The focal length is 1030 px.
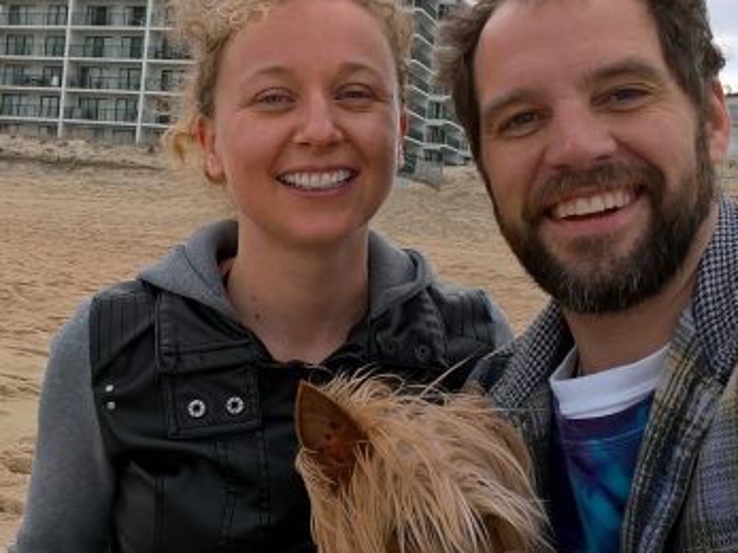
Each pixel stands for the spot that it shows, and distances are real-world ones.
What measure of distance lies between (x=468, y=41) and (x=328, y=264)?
626 millimetres

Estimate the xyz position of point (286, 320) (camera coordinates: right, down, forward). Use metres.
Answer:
(-0.21, 0.11, 2.57)

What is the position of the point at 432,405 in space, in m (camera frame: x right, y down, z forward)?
(0.13, 0.27, 2.22)

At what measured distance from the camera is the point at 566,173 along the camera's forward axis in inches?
83.7

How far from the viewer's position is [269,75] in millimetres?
2469

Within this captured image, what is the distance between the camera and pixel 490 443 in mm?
2119

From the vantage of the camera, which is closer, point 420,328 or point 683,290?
point 683,290

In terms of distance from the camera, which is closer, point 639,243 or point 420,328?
point 639,243

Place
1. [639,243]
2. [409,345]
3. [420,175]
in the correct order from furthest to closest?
[420,175] → [409,345] → [639,243]

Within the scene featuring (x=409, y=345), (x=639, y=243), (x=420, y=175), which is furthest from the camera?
(x=420, y=175)

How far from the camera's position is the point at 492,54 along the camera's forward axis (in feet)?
7.43

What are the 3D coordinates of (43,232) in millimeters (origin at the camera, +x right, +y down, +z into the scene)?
(-5558, -746, 17141)

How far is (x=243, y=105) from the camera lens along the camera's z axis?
2.50 m

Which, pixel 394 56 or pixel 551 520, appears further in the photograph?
pixel 394 56

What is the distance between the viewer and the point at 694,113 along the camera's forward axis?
7.37ft

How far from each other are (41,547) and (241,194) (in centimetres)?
99

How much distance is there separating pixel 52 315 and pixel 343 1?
24.4 feet

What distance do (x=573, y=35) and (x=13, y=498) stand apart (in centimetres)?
350

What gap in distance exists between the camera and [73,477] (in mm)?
2395

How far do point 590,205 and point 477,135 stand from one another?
366mm

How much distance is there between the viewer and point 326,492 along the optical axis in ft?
6.34

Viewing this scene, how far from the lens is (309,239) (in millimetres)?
2449

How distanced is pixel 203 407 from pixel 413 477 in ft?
2.07
